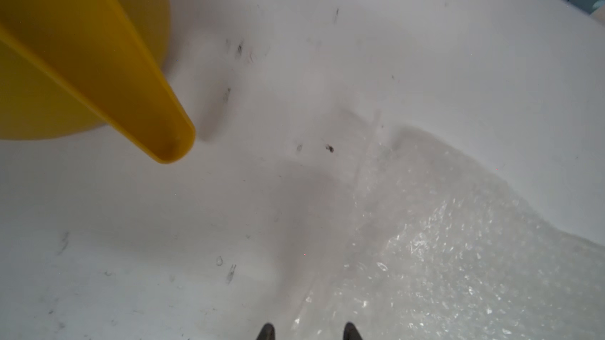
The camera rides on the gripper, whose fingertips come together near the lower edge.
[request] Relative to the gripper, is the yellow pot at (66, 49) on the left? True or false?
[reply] true
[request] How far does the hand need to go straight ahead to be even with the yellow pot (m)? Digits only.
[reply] 0.021
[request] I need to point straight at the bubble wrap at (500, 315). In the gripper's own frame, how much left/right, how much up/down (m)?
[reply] right by 0.150 / down by 0.073
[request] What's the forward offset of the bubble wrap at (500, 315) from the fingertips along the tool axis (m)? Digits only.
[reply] 0.066
